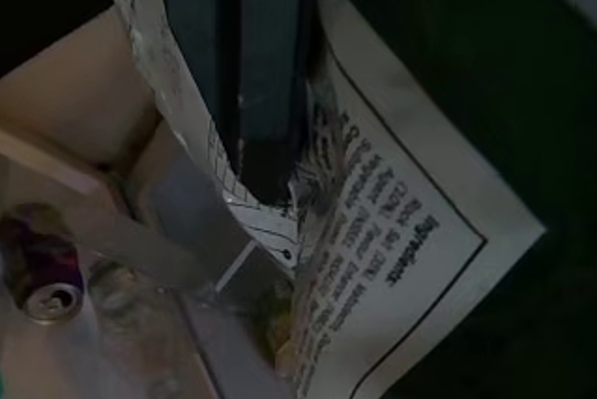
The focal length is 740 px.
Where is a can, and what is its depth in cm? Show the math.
Pixel: (42, 272)
Edge pixels: (3, 270), (77, 256)
Size in the image = sqrt((77 - 3)^2 + (270 - 256)^2) = 75 px
Physical size ≈ 6.7 cm
Depth = focal length * physical size / size in the image = 740 * 6.7 / 75 = 66.1 cm
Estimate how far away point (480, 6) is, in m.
0.066
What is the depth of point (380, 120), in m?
0.069
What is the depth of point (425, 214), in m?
0.070
